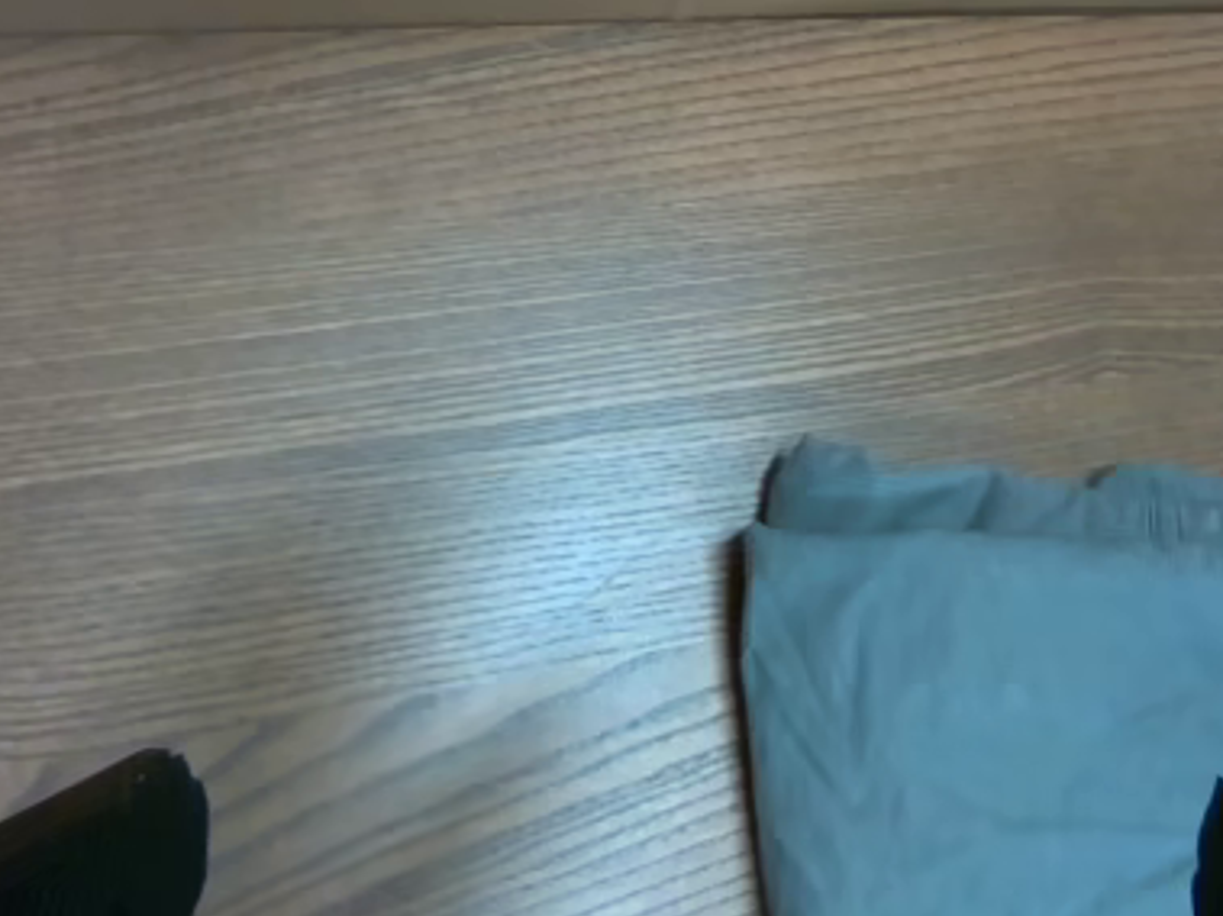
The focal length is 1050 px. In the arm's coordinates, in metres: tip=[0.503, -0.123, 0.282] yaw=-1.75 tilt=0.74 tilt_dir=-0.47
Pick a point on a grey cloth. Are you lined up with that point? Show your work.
Grey cloth: at (1043, 649)
Where the gripper would land if lowered straight down: (491, 728)
Offset right in the picture ≈ 0.217 m
Offset up in the picture ≈ 0.032 m
Picture right, in the arm's axes = (cos(yaw), sin(yaw)) = (cos(-1.75), sin(-1.75)) = (-0.178, -0.984)
Picture up, in the arm's axes = (-sin(yaw), cos(yaw)) = (0.984, -0.178)
Move = offset right * picture right + offset up * picture up = 0.217 * (-0.178, -0.984) + 0.032 * (0.984, -0.178) = (-0.007, -0.219) m
Target = tip + move = (0.503, -0.123) + (-0.007, -0.219) = (0.496, -0.342) m
Length of the move = sqrt((-0.007)^2 + (-0.219)^2) = 0.219 m
Lined up (within 0.02 m)? 0.219 >= 0.02, so no
